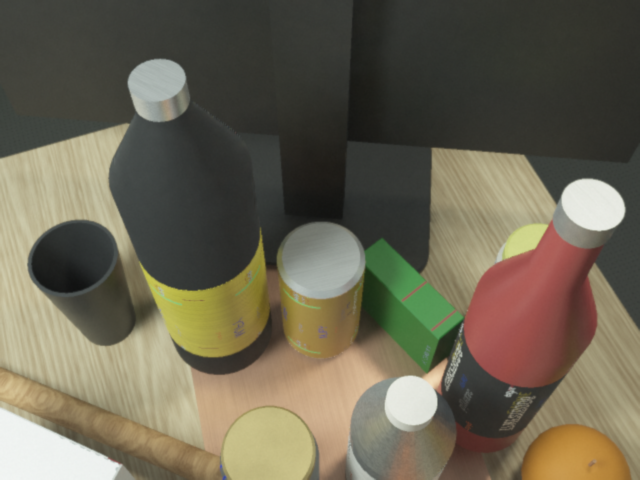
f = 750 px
What's the distance to the cup located at x=77, y=269 from the camera position, in centimetres? Reply in plain English.
62.6 centimeters.
Which is farther from the spot the photo was taken from, the box located at x=408, y=307 or the bottle located at x=529, y=322? Reply in plain English.
The box is further away.
Estimate the camera's range to the can located at x=321, y=288. [centimetres] Reply in plain English.
Around 54.4 centimeters.
